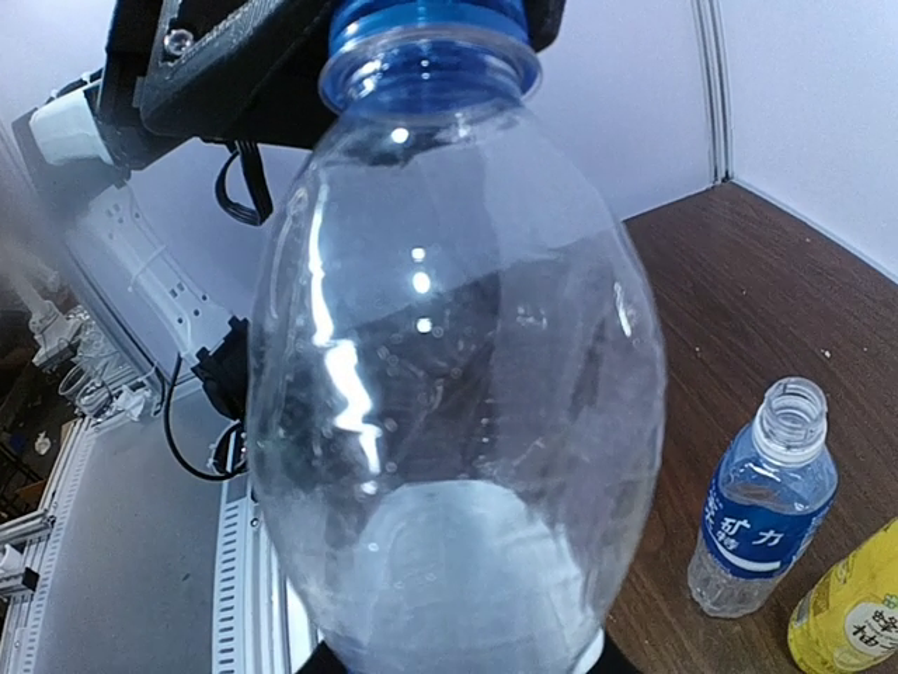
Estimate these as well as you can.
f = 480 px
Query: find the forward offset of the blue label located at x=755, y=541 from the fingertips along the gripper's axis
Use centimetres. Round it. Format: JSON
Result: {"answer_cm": 6}
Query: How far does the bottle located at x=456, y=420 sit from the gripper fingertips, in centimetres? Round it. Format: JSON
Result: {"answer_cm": 6}
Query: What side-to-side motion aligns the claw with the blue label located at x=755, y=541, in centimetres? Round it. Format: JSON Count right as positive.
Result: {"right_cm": 13}
